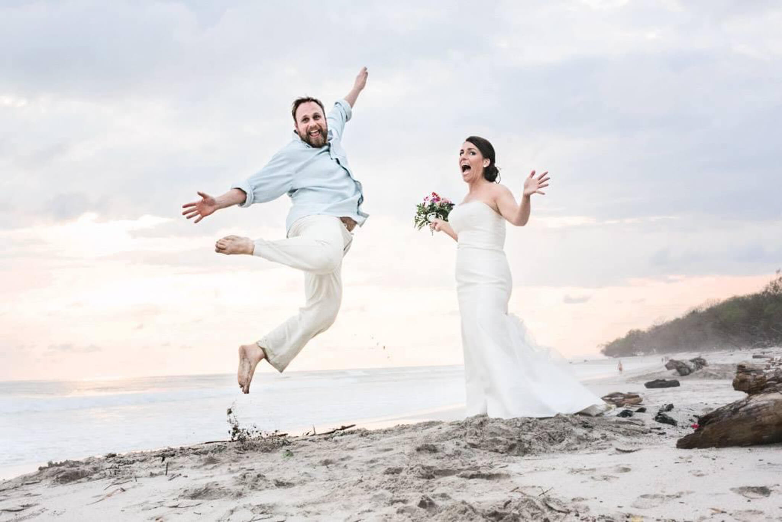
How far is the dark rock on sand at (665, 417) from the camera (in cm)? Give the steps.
Opposite edges: (655, 415), (677, 424)
Physical size ≈ 21.4 cm
Size in the image = √((677 - 655)² + (424 - 415)²) = 24 px
Focal length ≈ 670 px
Distance from the camera = focal length × physical size / size in the image = 670 × 21.4 / 24 = 597.4 cm
